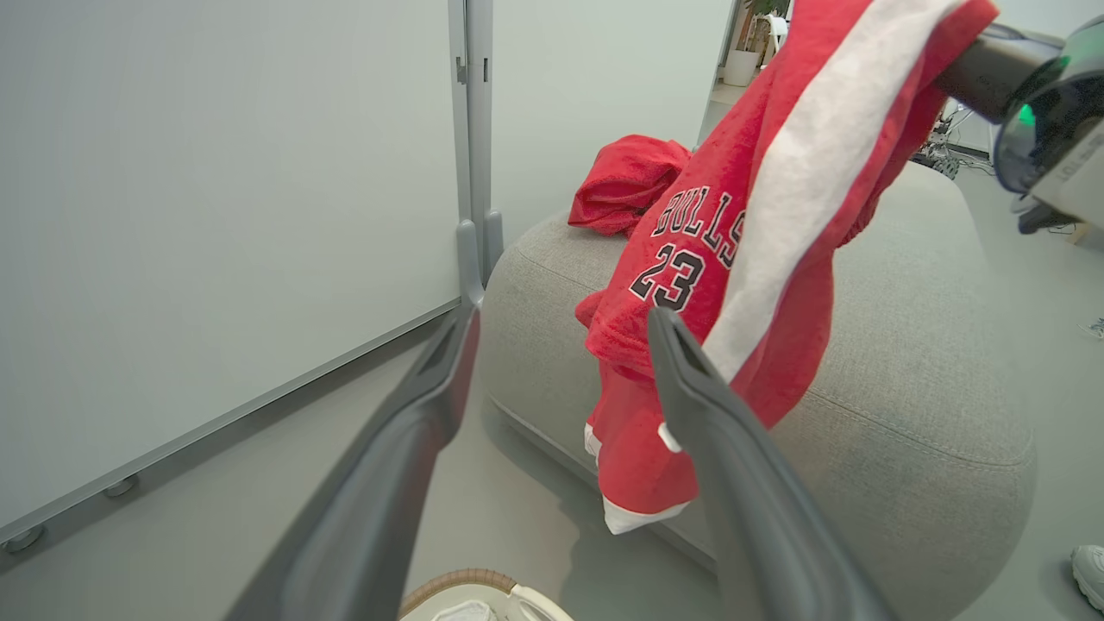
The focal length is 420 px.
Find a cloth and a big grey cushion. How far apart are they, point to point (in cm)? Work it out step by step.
Cloth: at (642, 162), depth ≈ 42.8 cm
Big grey cushion: at (902, 438), depth ≈ 30.8 cm
Offset in the image plane ≈ 30.1 cm
Depth offset = 42.8 - 30.8 = 12.0 cm
Straight-line distance = √(offset in the image plane² + depth offset²) = √(30.1² + 12.0²) = 32.4 cm
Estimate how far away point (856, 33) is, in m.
0.136
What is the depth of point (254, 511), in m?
0.531
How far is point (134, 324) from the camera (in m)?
0.446
